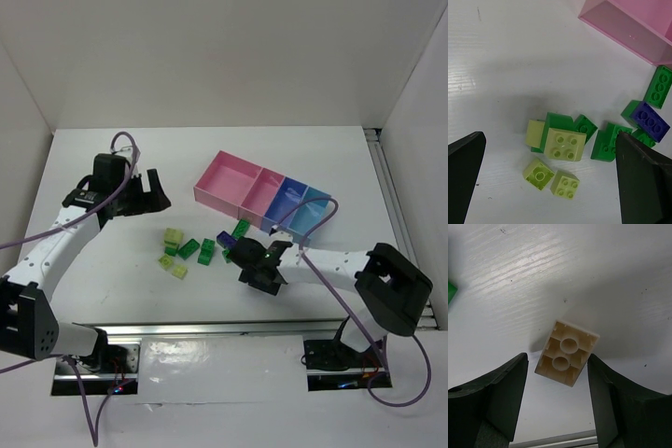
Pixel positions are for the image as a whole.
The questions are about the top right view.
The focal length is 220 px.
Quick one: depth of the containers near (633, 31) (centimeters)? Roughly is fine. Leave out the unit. 28
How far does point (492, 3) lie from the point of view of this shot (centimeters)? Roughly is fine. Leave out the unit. 26
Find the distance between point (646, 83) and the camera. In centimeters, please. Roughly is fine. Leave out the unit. 36
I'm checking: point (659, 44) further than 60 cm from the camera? no
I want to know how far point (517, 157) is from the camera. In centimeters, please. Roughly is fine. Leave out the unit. 30
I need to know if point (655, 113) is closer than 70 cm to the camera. yes
